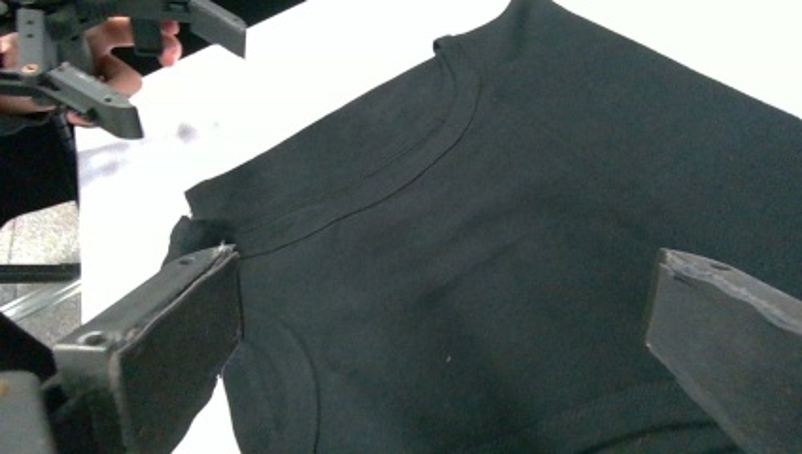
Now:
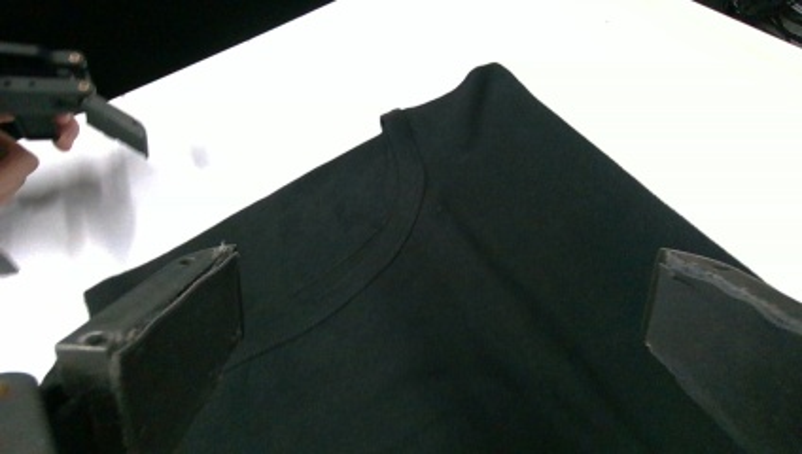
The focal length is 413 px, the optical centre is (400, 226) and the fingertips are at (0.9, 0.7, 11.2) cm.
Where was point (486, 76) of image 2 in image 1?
[526, 2]
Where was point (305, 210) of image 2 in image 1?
[372, 117]
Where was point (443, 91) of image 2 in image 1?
[488, 20]
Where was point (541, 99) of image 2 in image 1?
[578, 15]
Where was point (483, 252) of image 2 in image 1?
[538, 127]
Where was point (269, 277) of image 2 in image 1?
[347, 165]
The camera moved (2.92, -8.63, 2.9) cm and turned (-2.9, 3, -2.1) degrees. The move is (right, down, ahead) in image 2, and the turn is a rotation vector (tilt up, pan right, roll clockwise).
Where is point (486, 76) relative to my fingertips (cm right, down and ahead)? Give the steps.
Match in image 1: (526, 2)
Lens distortion: small
Corrected for the turn = (526, 2) rotated by (2.9, -3, 2.1) degrees = (515, -18)
Parallax in y = -18 − 76 = -94 px
Pixels from centre = -18 − 226 = -244 px
Depth = (focal length × move down − pixels from centre × move ahead) ÷ parallax = (413 × (-8.63) − (-244) × 2.9) ÷ (-94) = (-3564.19 − (-707.6)) ÷ (-94) = -2856.59 ÷ (-94) = 30.4 cm
Right of the camera = (x − centre x) × depth ÷ focal length = (486 − 400) × 30.4 ÷ 413 = 6.3 cm
Down from the camera = (y − centre y) × depth ÷ focal length = (76 − 226) × 30.4 ÷ 413 = -11.0 cm
Offset = (right, down, depth) − fingertips = (6.3, -11.0, 30.4) − (0.9, 0.7, 11.2) = (5.4, -11.7, 19.2) cm
Between the fingers? no
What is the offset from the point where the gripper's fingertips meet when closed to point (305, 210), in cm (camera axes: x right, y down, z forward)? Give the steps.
Match in image 1: (372, 117)
Lens distortion: small
Corrected for the turn = (372, 117) rotated by (2.9, -3, 2.1) degrees = (354, 92)
Parallax in y = 92 − 210 = -118 px
Pixels from centre = 92 − 226 = -134 px
Depth = (focal length × move down − pixels from centre × move ahead) ÷ parallax = (413 × (-8.63) − (-134) × 2.9) ÷ (-118) = (-3564.19 − (-388.6)) ÷ (-118) = -3175.59 ÷ (-118) = 26.9 cm
Right of the camera = (x − centre x) × depth ÷ focal length = (305 − 400) × 26.9 ÷ 413 = -6.2 cm
Down from the camera = (y − centre y) × depth ÷ focal length = (210 − 226) × 26.9 ÷ 413 = -1.0 cm
Offset = (right, down, depth) − fingertips = (-6.2, -1.0, 26.9) − (0.9, 0.7, 11.2) = (-7.1, -1.7, 15.7) cm
Between the fingers? no
